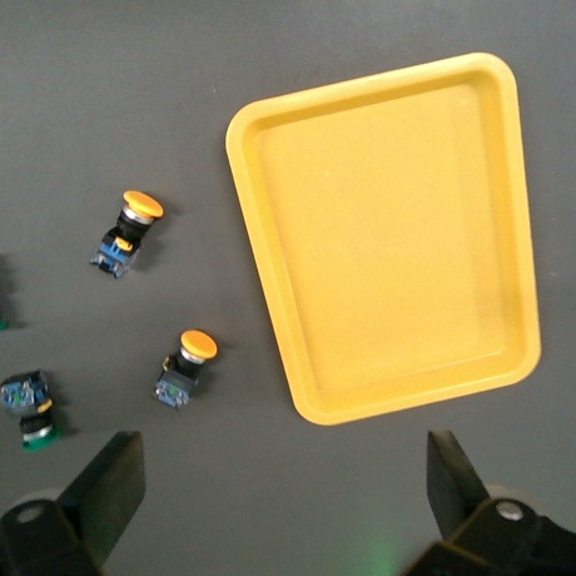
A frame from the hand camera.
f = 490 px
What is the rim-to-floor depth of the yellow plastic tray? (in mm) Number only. 30
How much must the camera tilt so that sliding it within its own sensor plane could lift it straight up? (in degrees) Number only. 72
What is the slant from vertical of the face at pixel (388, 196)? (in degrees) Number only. 90
